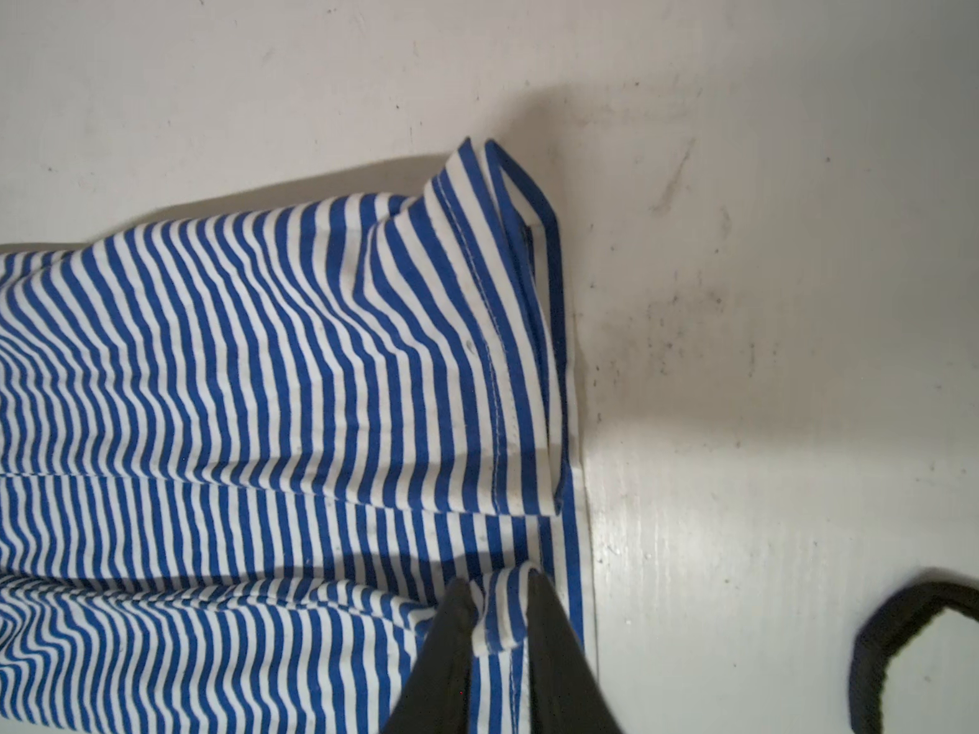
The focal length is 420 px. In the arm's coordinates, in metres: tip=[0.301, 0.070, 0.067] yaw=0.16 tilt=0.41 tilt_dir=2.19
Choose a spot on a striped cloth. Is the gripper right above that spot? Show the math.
Striped cloth: pixel (232, 425)
Where the gripper would land: (513, 517)
Gap right in the image: about -0.113 m
Gap up in the image: about 0.020 m
Image right, in the arm's axes = (cos(yaw), sin(yaw)) = (cos(0.16), sin(0.16)) = (0.987, 0.159)
Image up, in the arm's axes = (-sin(yaw), cos(yaw)) = (-0.159, 0.987)
Move = gap right * image right + gap up * image up = -0.113 * (0.987, 0.159) + 0.020 * (-0.159, 0.987) = (-0.115, 0.002) m
New position = tip + move = (0.301, 0.070) + (-0.115, 0.002) = (0.186, 0.072) m
Distance to move = sqrt((-0.115)^2 + 0.002^2) = 0.115 m
Lined up (within 0.02 m)? 0.115 >= 0.02, so no
